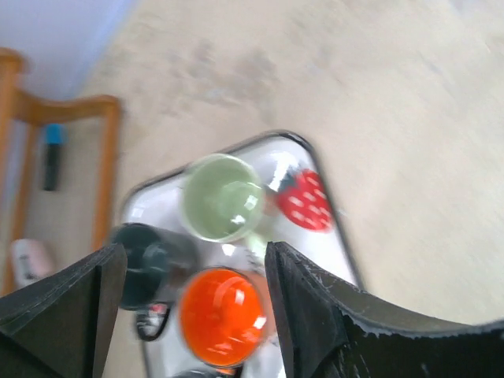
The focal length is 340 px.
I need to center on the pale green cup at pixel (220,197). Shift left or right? right
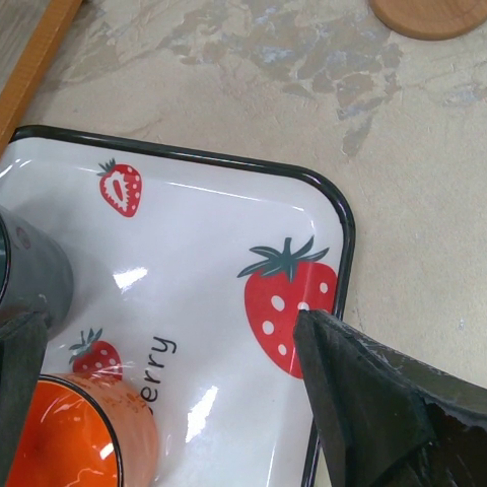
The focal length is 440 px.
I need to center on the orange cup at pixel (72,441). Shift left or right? left
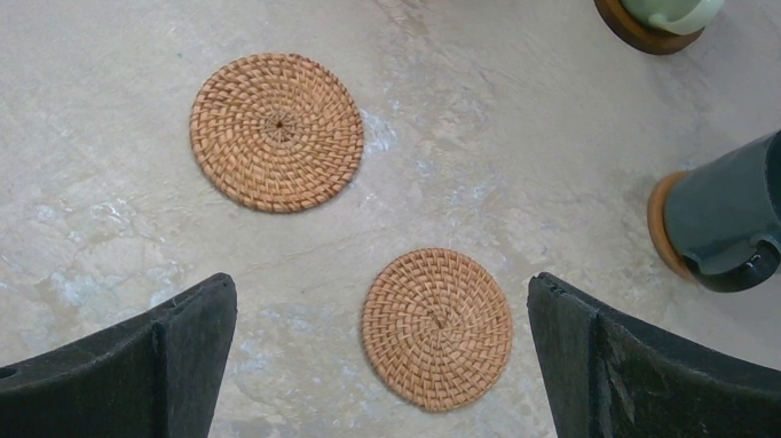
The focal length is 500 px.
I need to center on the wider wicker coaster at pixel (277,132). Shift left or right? left
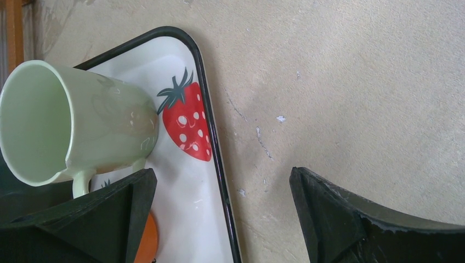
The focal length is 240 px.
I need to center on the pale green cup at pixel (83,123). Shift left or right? left
